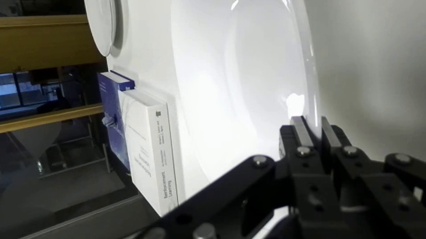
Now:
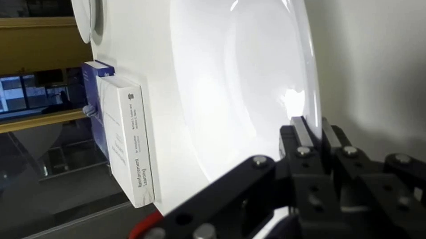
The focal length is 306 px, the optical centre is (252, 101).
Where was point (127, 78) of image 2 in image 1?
[150, 93]
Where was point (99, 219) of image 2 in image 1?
[100, 216]
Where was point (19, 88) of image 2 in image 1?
[11, 84]
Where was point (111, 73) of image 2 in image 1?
[132, 87]
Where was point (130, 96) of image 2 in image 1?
[158, 113]
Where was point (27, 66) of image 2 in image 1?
[23, 64]
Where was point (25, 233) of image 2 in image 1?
[27, 231]
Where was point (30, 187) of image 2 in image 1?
[30, 186]
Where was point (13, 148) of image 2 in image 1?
[11, 147]
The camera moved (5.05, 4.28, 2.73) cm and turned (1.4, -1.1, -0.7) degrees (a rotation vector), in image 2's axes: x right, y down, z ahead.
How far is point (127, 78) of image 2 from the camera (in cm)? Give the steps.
Match in image 1: (150, 93)
Lens distortion: small
Without the rotation = (150, 93) rotated by (-1.4, 1.1, 0.7) degrees = (157, 99)
Disparity in x = 157 - 127 = 30 px
Pixels from centre = 157 - 252 = -95 px
Depth = (focal length × move right - pixels from centre × move ahead) / disparity = (306 × 5.05 - (-95) × 2.73) / 30 = (1545.3 - (-259.35)) / 30 = 1804.65 / 30 = 60.2 cm
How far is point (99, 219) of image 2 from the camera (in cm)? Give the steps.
Match in image 1: (100, 216)
Lens distortion: small
Without the rotation = (100, 216) rotated by (-1.4, 1.1, 0.7) degrees = (104, 222)
Disparity in x = 104 - 99 = 5 px, too small to triangulate
Depth ≈ 353.0 cm
